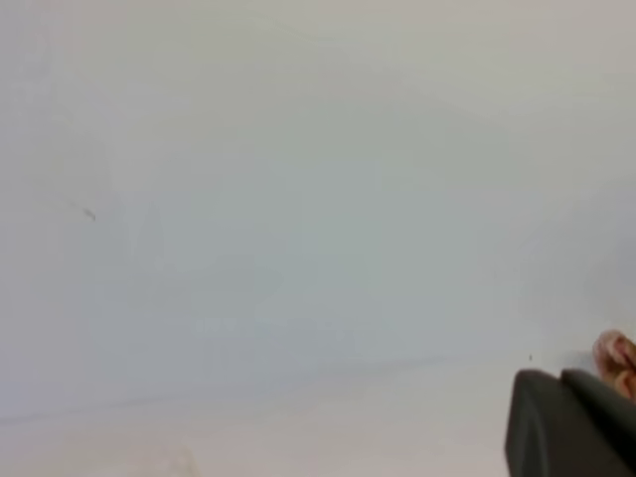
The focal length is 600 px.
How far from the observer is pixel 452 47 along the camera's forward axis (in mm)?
513

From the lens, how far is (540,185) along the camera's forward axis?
21.68 inches

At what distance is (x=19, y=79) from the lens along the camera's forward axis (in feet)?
1.669

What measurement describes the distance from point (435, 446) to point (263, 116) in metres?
0.308

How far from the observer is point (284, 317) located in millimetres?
586

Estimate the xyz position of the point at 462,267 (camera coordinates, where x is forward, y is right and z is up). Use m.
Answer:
(0.579, 0.149, -0.011)

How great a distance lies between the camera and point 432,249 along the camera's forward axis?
0.571m

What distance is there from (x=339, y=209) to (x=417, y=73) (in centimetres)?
13.5

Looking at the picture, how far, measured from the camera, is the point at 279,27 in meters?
0.499

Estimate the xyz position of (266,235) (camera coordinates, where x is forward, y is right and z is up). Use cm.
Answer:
(55.8, -3.7, 2.0)

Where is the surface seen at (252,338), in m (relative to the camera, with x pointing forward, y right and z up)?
(0.592, -0.053, -0.081)

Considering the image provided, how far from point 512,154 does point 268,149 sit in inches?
8.54

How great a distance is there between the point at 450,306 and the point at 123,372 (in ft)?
1.073

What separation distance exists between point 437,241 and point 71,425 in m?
0.382

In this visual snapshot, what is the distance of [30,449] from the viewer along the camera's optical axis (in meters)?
0.530

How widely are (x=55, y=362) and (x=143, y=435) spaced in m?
0.128

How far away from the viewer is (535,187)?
552 millimetres

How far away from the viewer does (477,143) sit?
0.539 metres
